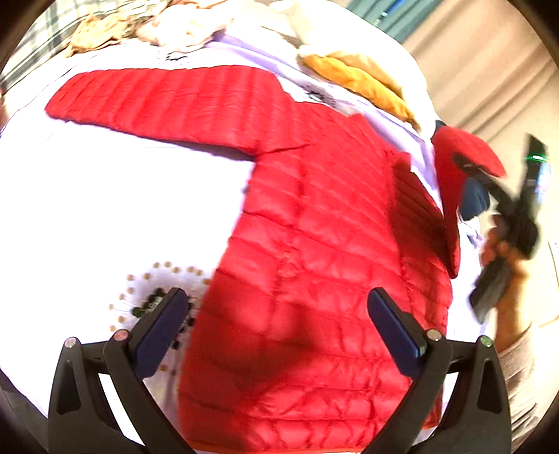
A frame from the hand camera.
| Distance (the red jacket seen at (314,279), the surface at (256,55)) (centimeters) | 54 |
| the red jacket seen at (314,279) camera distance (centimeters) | 24 |
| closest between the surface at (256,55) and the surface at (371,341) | surface at (371,341) |
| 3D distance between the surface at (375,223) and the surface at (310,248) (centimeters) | 14 |
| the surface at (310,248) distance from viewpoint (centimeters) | 26 |
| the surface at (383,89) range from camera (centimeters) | 49 |
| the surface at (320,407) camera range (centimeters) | 16 |
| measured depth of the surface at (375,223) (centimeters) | 32 |
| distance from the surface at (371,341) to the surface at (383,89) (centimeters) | 65 |
